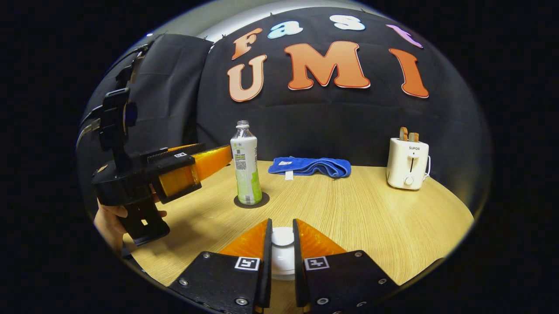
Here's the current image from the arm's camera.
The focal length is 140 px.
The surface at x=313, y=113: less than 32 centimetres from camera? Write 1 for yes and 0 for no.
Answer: 0
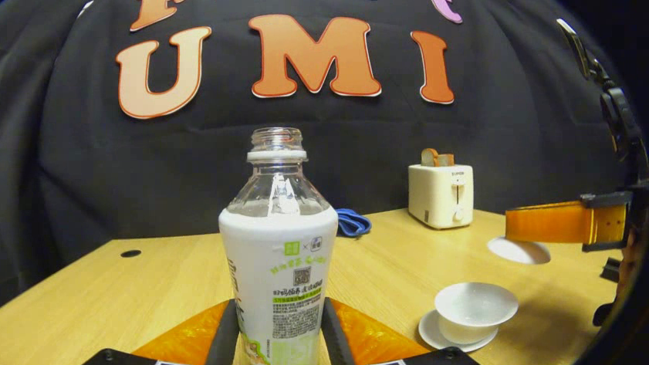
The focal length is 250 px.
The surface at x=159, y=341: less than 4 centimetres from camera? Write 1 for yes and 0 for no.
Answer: 0
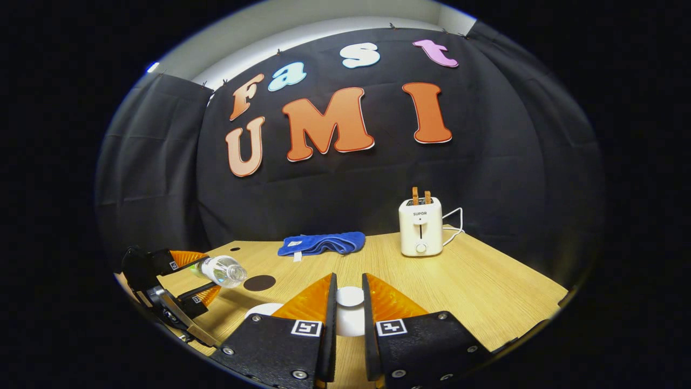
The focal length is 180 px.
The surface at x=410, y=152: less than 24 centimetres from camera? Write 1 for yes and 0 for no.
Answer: 0
